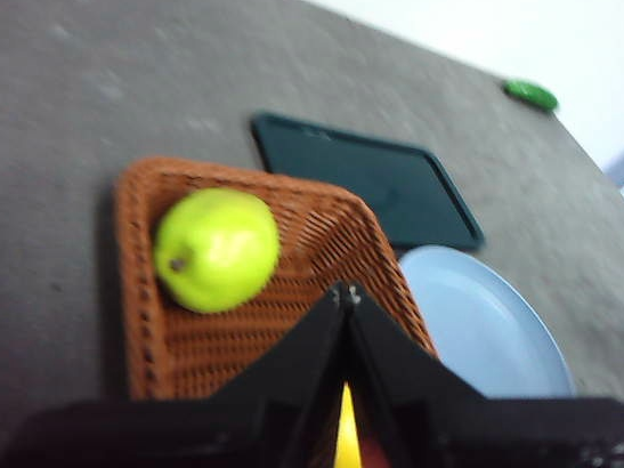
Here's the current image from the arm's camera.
| grip width for the green apple | 7.2 centimetres |
| viewer distance to the wicker basket | 30.3 centimetres |
| the green apple depth from viewpoint | 28.6 centimetres |
| estimated 3D distance, the plate at (488, 333) to the wicker basket at (184, 353) | 30.4 centimetres |
